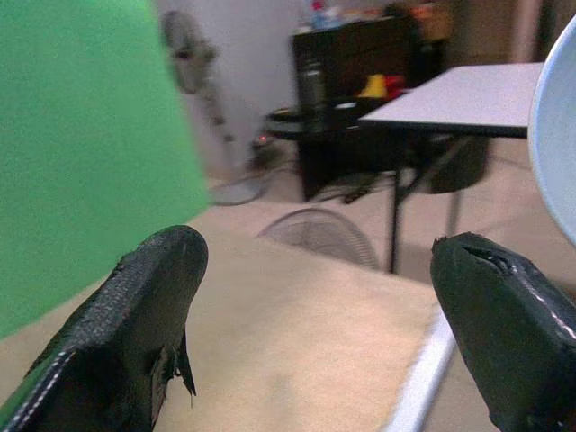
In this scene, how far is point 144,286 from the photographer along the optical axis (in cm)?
6.7

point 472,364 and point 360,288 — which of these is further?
point 360,288

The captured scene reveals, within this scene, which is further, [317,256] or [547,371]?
[317,256]

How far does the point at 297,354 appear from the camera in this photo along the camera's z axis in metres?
0.302

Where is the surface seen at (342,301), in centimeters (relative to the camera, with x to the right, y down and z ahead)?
(5.0, 8.1, 34.7)

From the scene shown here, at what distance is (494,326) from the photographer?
0.242 ft

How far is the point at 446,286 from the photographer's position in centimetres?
9.4

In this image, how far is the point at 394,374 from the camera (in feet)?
0.881

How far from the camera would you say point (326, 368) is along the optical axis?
28.5cm

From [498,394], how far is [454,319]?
2.0 centimetres

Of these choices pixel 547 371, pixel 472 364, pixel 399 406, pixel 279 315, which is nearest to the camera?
pixel 547 371

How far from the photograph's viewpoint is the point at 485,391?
77mm

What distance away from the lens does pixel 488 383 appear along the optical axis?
0.076 m

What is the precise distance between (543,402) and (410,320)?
260 mm

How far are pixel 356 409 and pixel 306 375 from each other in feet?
0.153

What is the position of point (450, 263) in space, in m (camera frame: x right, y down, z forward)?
(0.040, 0.012, 0.092)

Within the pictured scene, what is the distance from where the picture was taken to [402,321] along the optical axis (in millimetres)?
310

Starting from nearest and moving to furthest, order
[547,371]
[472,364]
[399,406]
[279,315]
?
[547,371] → [472,364] → [399,406] → [279,315]

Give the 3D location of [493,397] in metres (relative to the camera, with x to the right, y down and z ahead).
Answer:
(0.042, 0.037, 0.074)

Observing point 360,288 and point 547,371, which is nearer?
point 547,371

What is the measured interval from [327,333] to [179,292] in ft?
0.834

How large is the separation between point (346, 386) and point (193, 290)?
0.705 feet
